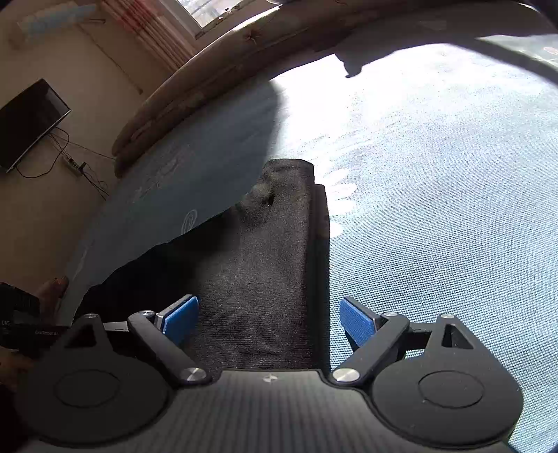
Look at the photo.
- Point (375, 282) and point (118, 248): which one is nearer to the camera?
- Point (375, 282).
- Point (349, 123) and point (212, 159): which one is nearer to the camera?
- Point (349, 123).
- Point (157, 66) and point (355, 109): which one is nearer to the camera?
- Point (355, 109).
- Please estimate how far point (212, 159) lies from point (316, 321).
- 39.1 cm.
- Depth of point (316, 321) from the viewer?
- 15.8 cm.
